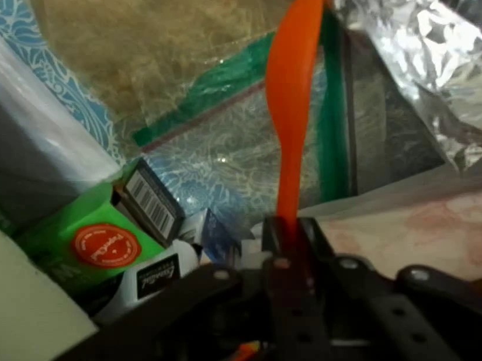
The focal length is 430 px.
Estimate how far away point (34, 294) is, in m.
0.183
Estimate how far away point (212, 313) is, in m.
0.113
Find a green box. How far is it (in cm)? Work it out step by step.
Pixel: (86, 242)
Opposite edges: (65, 207), (111, 277)
Span in pixels = √((111 − 65)² + (277 − 207)²) = 84 px
Actual span ≈ 4.8 cm
Depth = focal length × actual span / span in pixels = 430 × 4.8 / 84 = 24.6 cm
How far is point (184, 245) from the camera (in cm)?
24.1
